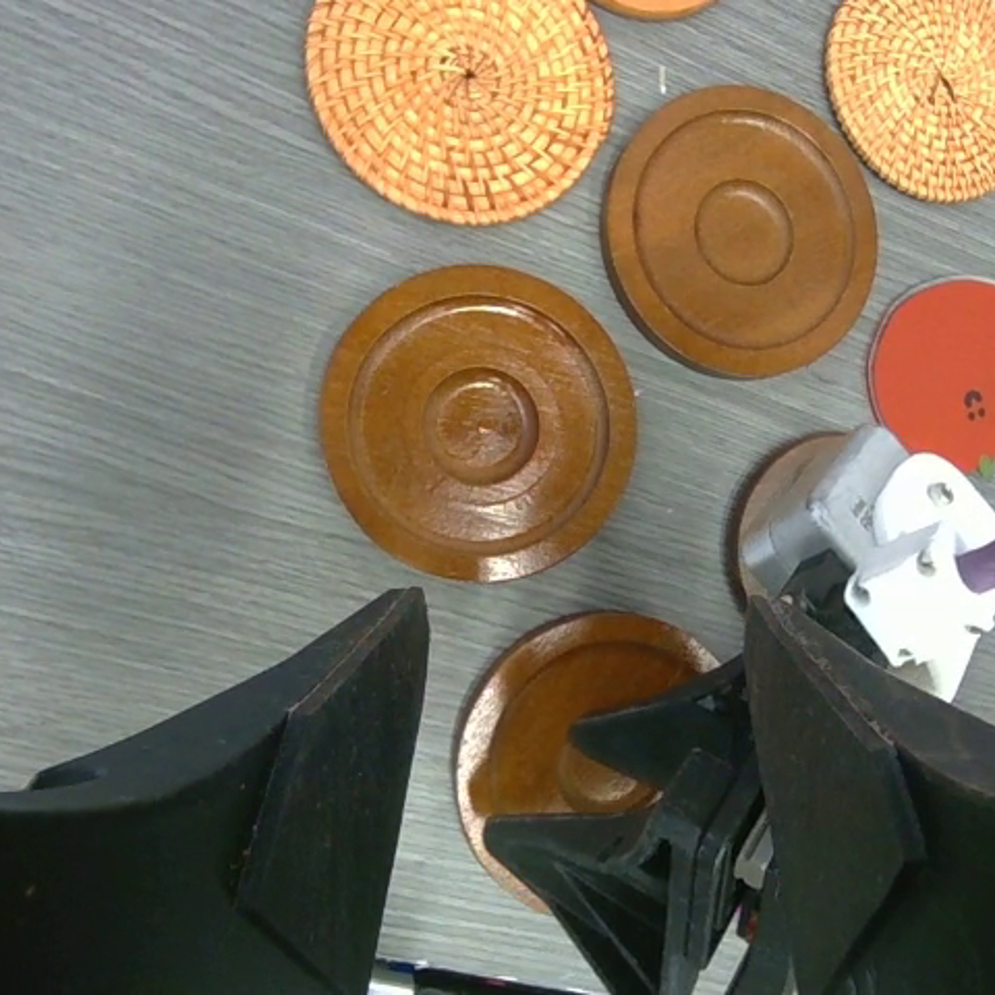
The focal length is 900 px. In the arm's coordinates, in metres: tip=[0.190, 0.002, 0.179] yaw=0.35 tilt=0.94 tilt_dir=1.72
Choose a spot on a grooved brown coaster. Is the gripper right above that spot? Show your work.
Grooved brown coaster: at (743, 233)
Spot straight below the gripper: (462, 570)
Gap right in the picture: about 0.105 m
Gap up in the picture: about 0.127 m
Picture right, in the arm's axes = (cos(yaw), sin(yaw)) = (cos(0.35), sin(0.35)) = (0.939, 0.343)
Picture up, in the arm's axes = (-sin(yaw), cos(yaw)) = (-0.343, 0.939)
Move = gap right * picture right + gap up * picture up = 0.105 * (0.939, 0.343) + 0.127 * (-0.343, 0.939) = (0.055, 0.155) m
Goal = tip + move = (0.190, 0.002) + (0.055, 0.155) = (0.245, 0.157) m
Length of the move = sqrt(0.055^2 + 0.155^2) = 0.164 m
Lined up (within 0.02 m)? 0.164 >= 0.02, so no
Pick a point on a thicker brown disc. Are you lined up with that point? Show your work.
Thicker brown disc: at (608, 658)
Spot straight below the gripper: (462, 570)
Gap right in the picture: about 0.052 m
Gap up in the picture: about -0.032 m
Picture right, in the arm's axes = (cos(yaw), sin(yaw)) = (cos(0.35), sin(0.35)) = (0.939, 0.343)
Picture up, in the arm's axes = (-sin(yaw), cos(yaw)) = (-0.343, 0.939)
Move = gap right * picture right + gap up * picture up = 0.052 * (0.939, 0.343) + (-0.032) * (-0.343, 0.939) = (0.060, -0.012) m
Goal = tip + move = (0.190, 0.002) + (0.060, -0.012) = (0.250, -0.010) m
Length of the move = sqrt(0.060^2 + (-0.012)^2) = 0.061 m
Lined up (within 0.02 m)? 0.061 >= 0.02, so no
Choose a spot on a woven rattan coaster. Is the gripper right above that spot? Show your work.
Woven rattan coaster: at (461, 83)
Spot straight below the gripper: (462, 570)
Gap right in the picture: about -0.002 m
Gap up in the picture: about 0.170 m
Picture right, in the arm's axes = (cos(yaw), sin(yaw)) = (cos(0.35), sin(0.35)) = (0.939, 0.343)
Picture up, in the arm's axes = (-sin(yaw), cos(yaw)) = (-0.343, 0.939)
Move = gap right * picture right + gap up * picture up = -0.002 * (0.939, 0.343) + 0.170 * (-0.343, 0.939) = (-0.060, 0.159) m
Goal = tip + move = (0.190, 0.002) + (-0.060, 0.159) = (0.130, 0.161) m
Length of the move = sqrt((-0.060)^2 + 0.159^2) = 0.170 m
Lined up (within 0.02 m)? 0.170 >= 0.02, so no
